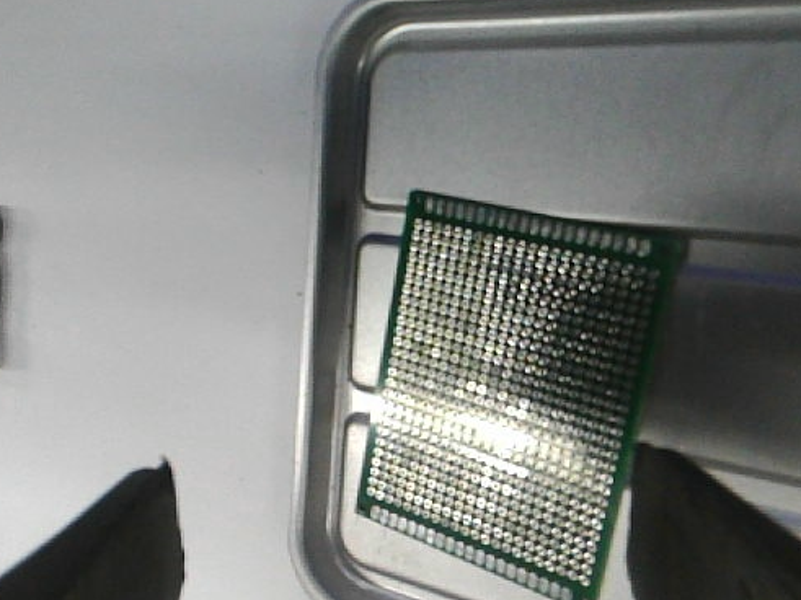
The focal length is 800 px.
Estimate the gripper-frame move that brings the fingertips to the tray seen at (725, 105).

right by 0.059 m, up by 0.052 m, forward by 0.056 m

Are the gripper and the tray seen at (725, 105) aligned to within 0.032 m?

no

